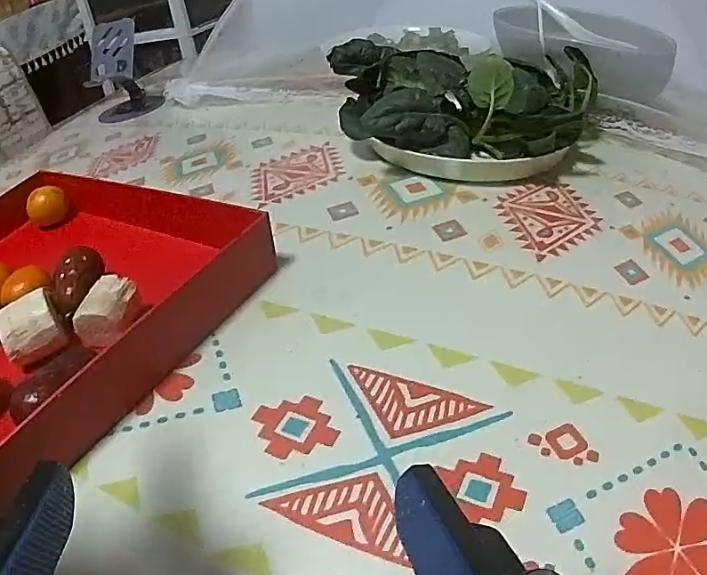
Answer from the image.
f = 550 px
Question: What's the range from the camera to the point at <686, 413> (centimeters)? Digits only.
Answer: 20.9

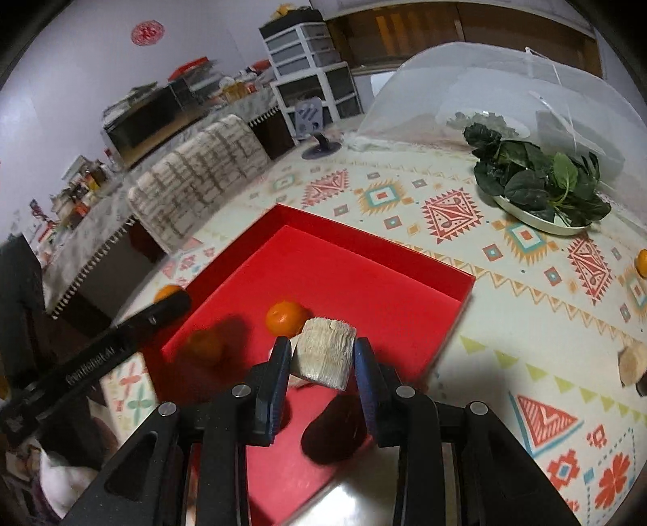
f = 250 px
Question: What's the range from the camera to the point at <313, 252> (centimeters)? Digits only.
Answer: 26.3

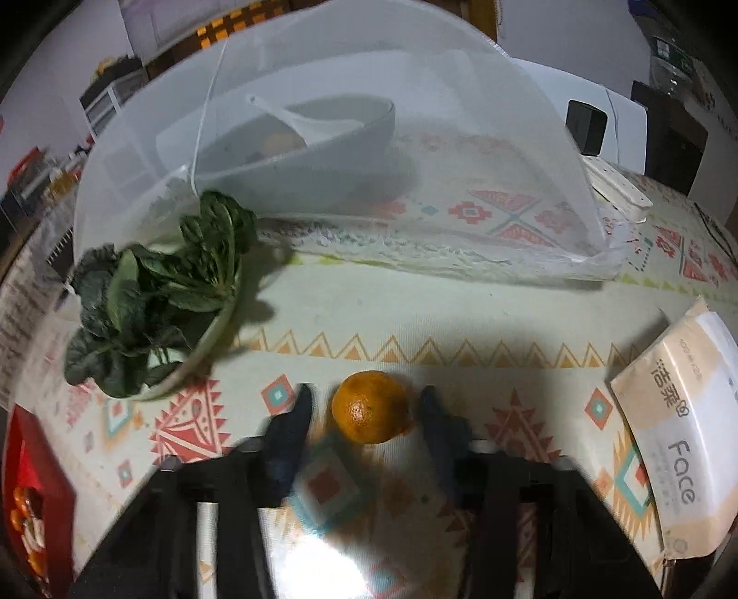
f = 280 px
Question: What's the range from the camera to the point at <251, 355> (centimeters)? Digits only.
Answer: 16.8

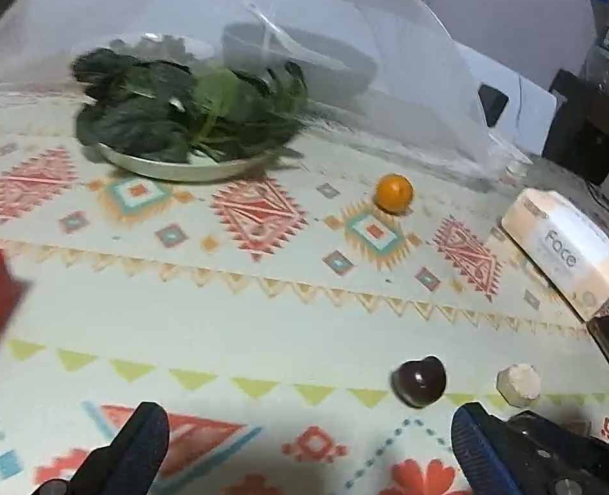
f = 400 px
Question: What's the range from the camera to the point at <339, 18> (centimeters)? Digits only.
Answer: 43.1

